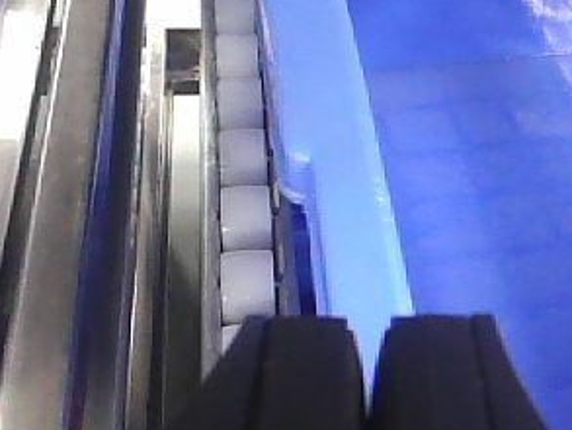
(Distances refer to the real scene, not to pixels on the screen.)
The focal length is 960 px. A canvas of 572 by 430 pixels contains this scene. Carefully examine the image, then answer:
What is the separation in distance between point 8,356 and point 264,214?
0.111 metres

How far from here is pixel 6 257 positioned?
387mm

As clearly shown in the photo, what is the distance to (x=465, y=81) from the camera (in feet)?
1.577

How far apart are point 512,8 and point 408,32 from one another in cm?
5.3

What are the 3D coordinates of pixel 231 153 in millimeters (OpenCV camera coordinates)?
(-23, -26, 414)

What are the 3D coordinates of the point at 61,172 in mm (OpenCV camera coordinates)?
(-93, -18, 412)

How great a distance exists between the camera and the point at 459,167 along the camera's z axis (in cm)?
44.7

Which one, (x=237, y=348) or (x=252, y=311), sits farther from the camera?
(x=252, y=311)

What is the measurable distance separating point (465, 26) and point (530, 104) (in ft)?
0.166

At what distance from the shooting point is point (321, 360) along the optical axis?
0.335 ft

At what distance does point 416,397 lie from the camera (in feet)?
0.311

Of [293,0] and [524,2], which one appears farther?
[524,2]

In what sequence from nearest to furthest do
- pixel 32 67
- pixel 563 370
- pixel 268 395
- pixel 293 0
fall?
pixel 268 395
pixel 293 0
pixel 563 370
pixel 32 67

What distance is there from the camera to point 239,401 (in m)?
0.095

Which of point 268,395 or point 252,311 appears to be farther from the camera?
point 252,311

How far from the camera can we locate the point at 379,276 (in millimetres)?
193

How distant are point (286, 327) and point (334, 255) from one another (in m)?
0.089

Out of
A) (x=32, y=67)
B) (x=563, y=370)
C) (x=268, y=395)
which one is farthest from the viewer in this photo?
(x=32, y=67)

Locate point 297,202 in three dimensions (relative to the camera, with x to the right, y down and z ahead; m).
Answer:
(0.003, -0.003, 0.212)

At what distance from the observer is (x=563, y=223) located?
0.425m

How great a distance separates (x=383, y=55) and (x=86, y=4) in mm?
151

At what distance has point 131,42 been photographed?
0.504m

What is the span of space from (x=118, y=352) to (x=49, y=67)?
0.497 feet
